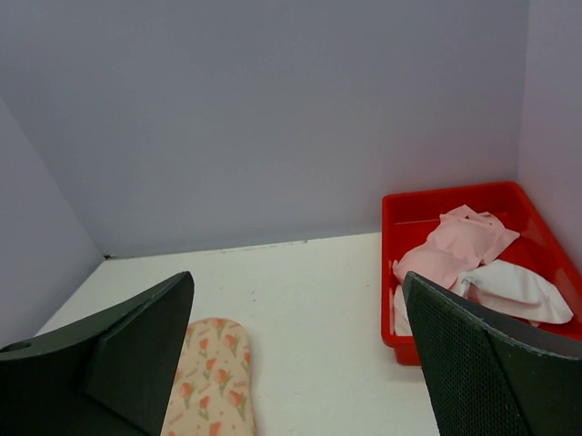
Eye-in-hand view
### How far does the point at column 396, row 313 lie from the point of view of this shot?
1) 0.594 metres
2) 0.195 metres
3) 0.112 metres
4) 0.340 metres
1) 0.594 metres

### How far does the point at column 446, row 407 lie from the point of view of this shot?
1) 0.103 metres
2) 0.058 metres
1) 0.103 metres

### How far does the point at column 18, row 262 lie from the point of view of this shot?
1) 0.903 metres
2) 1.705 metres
1) 0.903 metres

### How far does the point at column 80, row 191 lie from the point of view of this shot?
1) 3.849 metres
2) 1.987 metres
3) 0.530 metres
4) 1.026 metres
4) 1.026 metres

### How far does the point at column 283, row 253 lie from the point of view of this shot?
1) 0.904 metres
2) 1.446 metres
1) 0.904 metres

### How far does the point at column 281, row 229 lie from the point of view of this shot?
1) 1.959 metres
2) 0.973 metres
2) 0.973 metres

